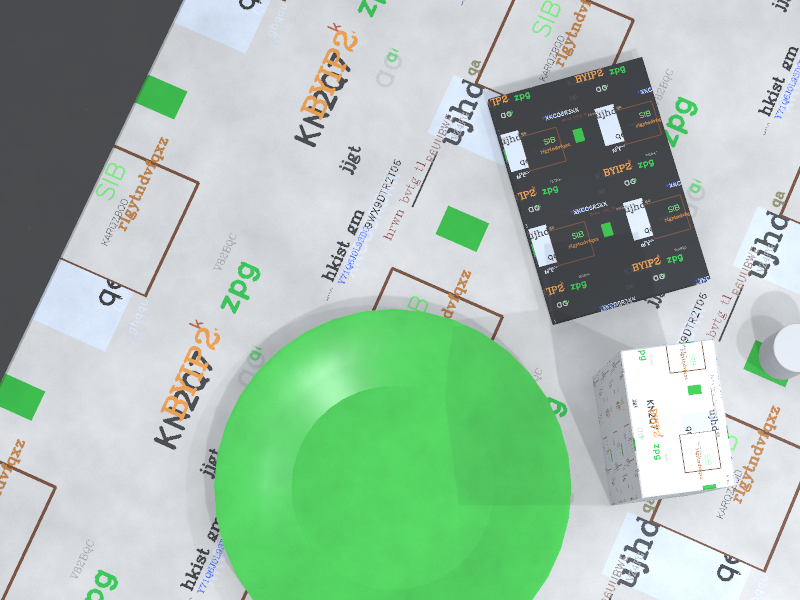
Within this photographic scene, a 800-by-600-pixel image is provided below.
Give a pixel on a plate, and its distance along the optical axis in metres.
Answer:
[392, 467], 1.319 metres

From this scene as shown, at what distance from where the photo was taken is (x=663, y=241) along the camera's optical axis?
1.331 meters

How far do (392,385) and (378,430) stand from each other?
34 mm

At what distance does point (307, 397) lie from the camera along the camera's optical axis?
1.321m

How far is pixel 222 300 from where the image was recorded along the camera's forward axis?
134.1 centimetres

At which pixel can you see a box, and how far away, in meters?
(663,423), 1.154 meters

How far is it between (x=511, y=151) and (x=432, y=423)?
0.208 meters

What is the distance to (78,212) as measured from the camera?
225.8cm

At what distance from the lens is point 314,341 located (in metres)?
1.315

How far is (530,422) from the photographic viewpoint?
1310 mm

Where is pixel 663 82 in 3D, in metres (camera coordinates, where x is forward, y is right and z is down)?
(1.363, 0.197, -0.162)

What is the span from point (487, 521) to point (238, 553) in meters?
0.180

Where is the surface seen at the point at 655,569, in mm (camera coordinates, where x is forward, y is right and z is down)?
(1313, 184, 194)

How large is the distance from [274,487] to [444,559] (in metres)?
0.133

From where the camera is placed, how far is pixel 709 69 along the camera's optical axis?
1364 millimetres

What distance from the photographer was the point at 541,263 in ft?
4.360
